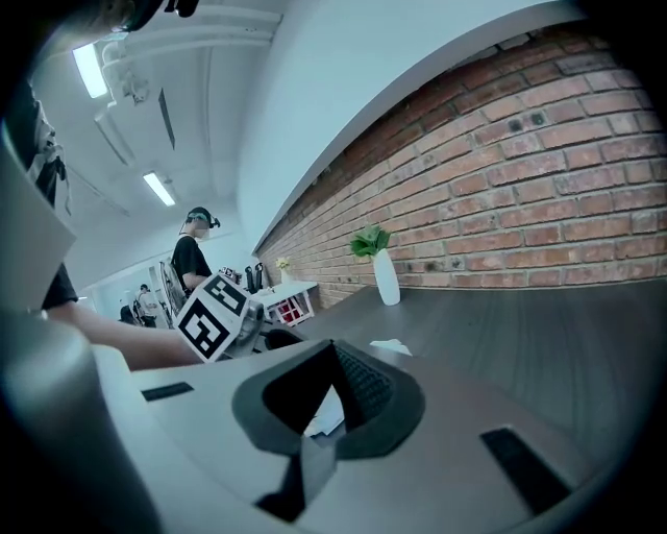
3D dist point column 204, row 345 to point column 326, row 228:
93.5 centimeters
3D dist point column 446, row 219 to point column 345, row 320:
49.1 centimeters
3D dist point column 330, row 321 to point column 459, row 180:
64.3 centimeters
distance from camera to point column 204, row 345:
12.3 centimeters
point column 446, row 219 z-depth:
44.0 centimeters
